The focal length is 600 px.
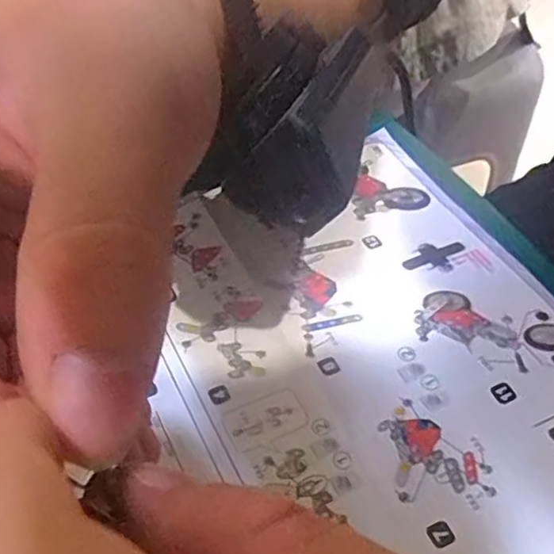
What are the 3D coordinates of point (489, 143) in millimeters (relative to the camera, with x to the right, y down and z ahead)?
(238, -147, 759)

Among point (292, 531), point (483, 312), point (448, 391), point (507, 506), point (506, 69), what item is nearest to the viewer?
point (292, 531)

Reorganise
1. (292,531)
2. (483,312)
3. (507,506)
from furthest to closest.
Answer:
(483,312)
(507,506)
(292,531)

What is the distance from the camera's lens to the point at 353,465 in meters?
0.168

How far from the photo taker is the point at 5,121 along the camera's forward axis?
0.104 meters

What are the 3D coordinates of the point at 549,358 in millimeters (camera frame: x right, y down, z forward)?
(80, 26, 192)

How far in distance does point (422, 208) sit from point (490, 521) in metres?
0.117

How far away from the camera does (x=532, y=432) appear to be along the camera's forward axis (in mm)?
177

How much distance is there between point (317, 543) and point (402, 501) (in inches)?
3.73

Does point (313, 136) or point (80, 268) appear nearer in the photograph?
point (80, 268)

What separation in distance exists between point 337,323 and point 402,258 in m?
0.037

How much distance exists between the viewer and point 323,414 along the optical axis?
0.178 m

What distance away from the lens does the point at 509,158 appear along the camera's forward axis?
772 mm

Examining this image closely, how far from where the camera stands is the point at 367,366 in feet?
0.625

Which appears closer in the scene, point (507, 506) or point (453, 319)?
point (507, 506)

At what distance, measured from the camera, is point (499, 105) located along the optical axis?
0.751 m

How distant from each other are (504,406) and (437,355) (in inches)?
0.94

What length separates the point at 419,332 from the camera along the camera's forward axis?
0.198m

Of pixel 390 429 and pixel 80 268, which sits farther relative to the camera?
pixel 390 429

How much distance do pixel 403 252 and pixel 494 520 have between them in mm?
95

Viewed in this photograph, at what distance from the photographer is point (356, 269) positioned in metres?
0.215

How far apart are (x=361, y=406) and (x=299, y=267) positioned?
0.057m

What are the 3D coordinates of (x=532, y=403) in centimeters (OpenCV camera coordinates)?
(7.3, 3.8, 18.2)
